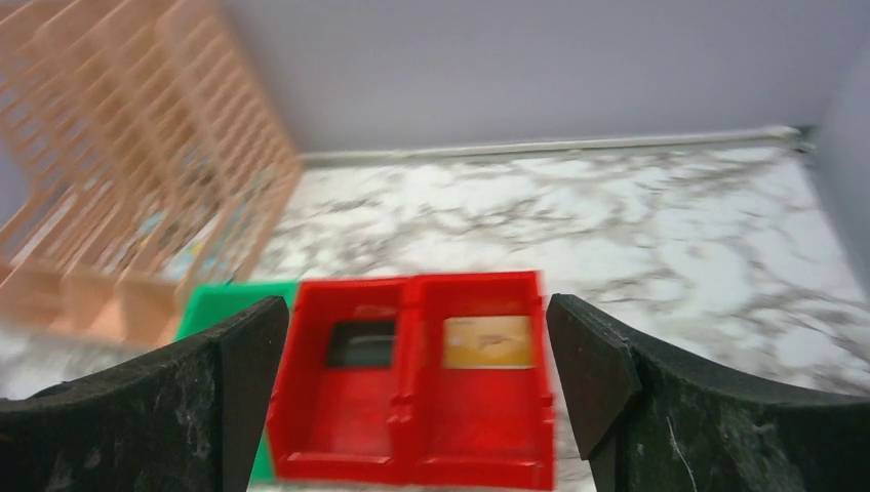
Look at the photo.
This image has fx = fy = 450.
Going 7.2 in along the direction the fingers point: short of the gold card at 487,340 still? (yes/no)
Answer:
no
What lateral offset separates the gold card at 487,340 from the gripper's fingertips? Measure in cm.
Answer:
Approximately 6 cm to the right.
